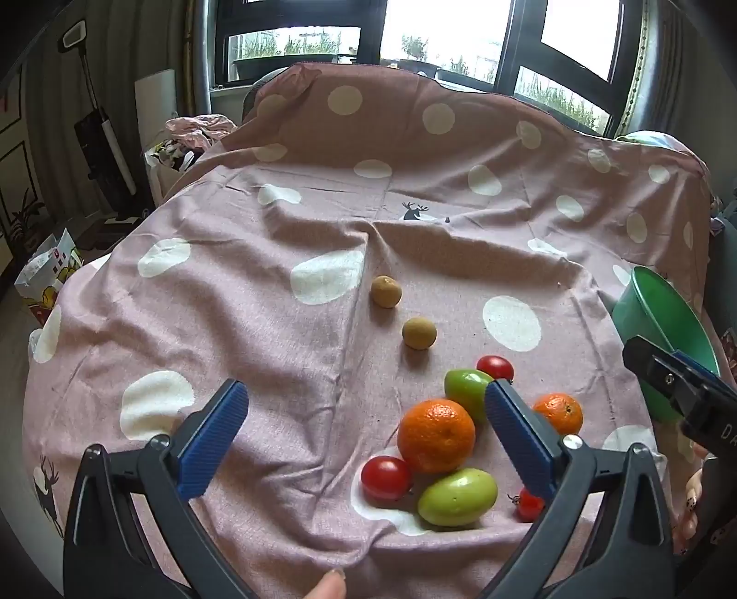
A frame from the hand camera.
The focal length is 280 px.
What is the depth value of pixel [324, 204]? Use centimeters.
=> About 35.3cm
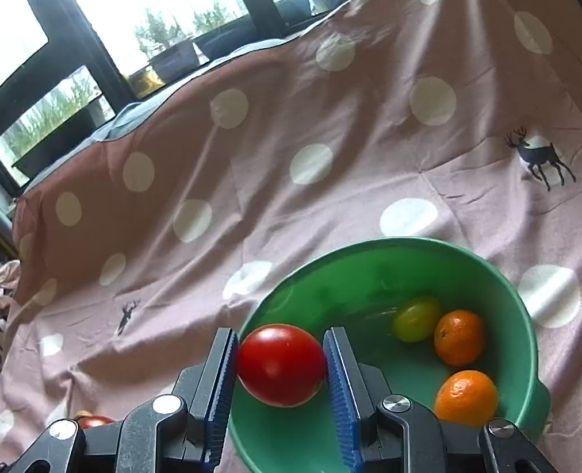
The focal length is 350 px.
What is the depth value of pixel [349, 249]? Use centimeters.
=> About 27.9cm
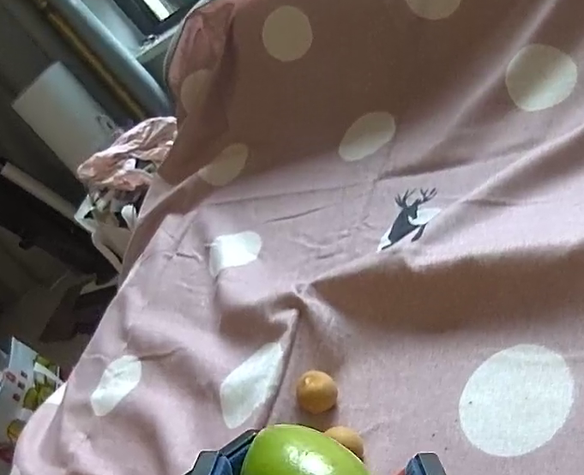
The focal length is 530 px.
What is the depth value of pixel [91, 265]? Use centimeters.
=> About 144.8cm
